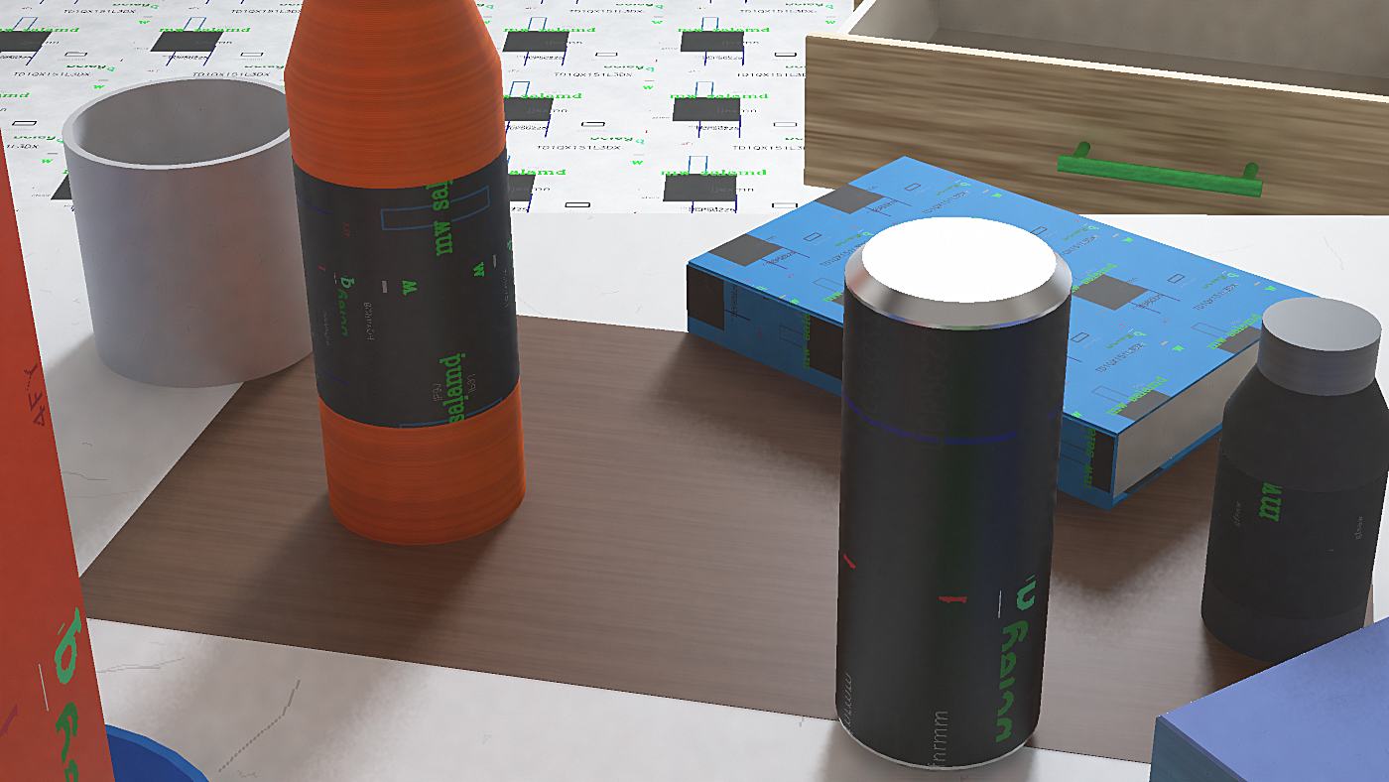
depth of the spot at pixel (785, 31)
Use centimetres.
~330.0 cm.
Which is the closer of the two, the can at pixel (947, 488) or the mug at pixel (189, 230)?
The can.
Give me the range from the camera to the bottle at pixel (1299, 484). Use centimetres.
~59.0 cm.
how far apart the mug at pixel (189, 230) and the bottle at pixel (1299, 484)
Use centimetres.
~35.6 cm.
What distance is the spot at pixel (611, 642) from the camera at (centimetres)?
~63.1 cm.
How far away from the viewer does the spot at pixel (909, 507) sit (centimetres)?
~53.9 cm.
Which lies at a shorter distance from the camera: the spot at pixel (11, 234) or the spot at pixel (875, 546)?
The spot at pixel (11, 234).
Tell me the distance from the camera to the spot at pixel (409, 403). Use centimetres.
~65.1 cm.
